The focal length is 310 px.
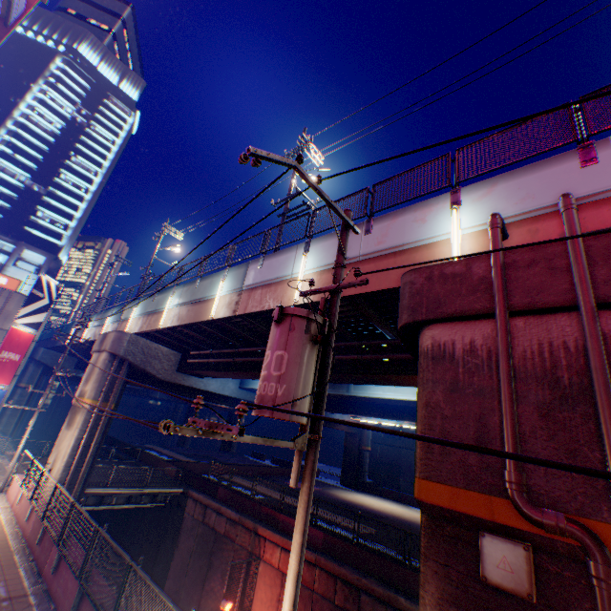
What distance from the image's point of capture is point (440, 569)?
182 inches

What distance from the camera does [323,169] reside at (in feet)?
52.2

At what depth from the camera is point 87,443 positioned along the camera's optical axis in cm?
1716

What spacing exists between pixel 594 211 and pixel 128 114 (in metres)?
77.1

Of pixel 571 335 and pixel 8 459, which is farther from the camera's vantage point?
pixel 8 459

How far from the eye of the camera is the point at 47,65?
168ft

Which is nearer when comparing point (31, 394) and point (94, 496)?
point (94, 496)

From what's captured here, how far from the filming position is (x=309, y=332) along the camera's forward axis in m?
4.59

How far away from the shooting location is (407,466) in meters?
44.1

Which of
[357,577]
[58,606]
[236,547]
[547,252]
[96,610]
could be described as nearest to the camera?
[547,252]

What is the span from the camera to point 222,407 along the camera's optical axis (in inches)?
2130

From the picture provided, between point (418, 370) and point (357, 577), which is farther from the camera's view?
point (357, 577)

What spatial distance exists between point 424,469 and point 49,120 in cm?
7173

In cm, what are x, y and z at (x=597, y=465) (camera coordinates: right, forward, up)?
(380, 398, -208)

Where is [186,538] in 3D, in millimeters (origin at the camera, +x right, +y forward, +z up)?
(-8146, 20938, -15998)

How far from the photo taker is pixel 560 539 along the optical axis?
12.9 ft

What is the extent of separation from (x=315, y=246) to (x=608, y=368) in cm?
813

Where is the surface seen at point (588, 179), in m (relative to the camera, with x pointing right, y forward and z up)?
(5.58, 6.02, 2.48)

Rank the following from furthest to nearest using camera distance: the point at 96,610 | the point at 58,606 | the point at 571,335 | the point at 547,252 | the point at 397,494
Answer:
the point at 397,494 > the point at 58,606 > the point at 96,610 > the point at 547,252 > the point at 571,335

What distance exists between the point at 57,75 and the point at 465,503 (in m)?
77.9

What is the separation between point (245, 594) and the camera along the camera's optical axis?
54.0 ft

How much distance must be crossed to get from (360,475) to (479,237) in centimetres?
3735

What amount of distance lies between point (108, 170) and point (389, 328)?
215ft
